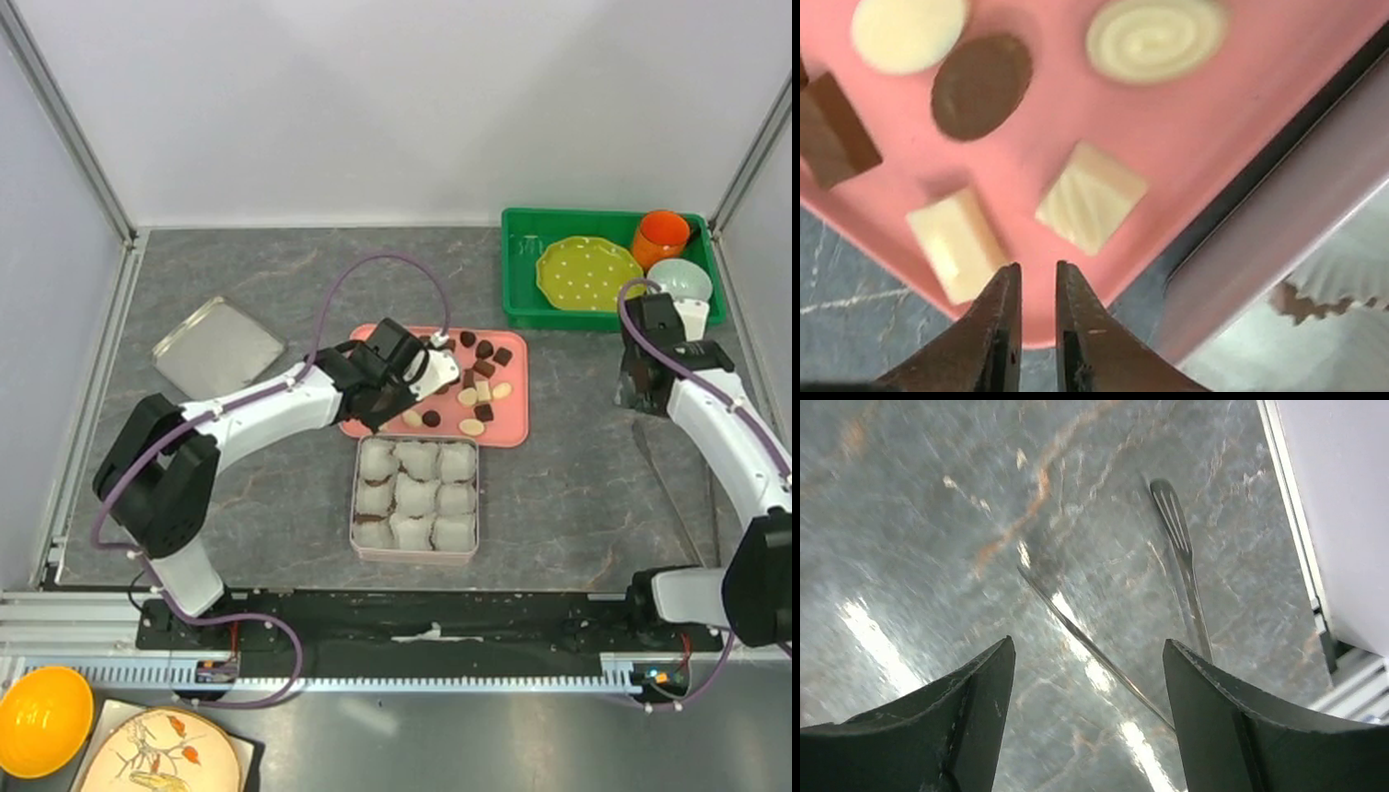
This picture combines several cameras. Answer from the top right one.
the white block near [956, 244] L/R of the fingertips ... left
the white square near [1093, 198] side relative to gripper (left/right) ... right
gripper approach offset of the white square near [1093, 198] (cm) ... 3.4
